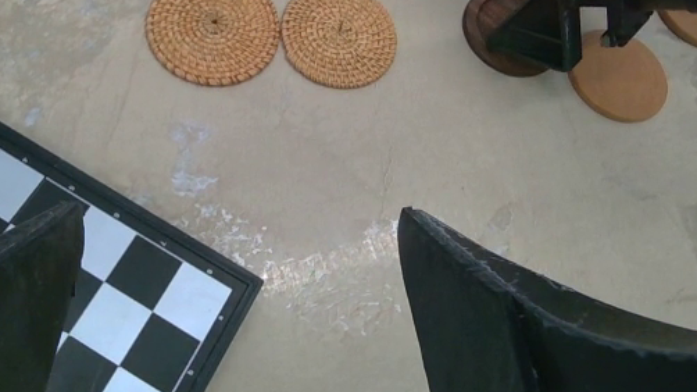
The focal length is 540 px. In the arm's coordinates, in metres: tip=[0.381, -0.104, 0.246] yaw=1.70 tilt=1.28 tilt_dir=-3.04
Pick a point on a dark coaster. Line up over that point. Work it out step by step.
Dark coaster: pixel (493, 22)
Where the gripper would land: (219, 310)
Error right in the picture ≈ 0.229 m
Error up in the picture ≈ 0.242 m
Picture right, in the arm's axes = (cos(yaw), sin(yaw)) = (cos(1.70), sin(1.70)) = (-0.129, 0.992)
Picture up, in the arm's axes = (-sin(yaw), cos(yaw)) = (-0.992, -0.129)
Move = error right * picture right + error up * picture up = 0.229 * (-0.129, 0.992) + 0.242 * (-0.992, -0.129) = (-0.270, 0.196) m
Goal = tip + move = (0.381, -0.104) + (-0.270, 0.196) = (0.111, 0.092) m
Distance to move = sqrt((-0.270)^2 + 0.196^2) = 0.334 m
Lined up to begin with (within 0.02 m)? 0.334 >= 0.02, so no
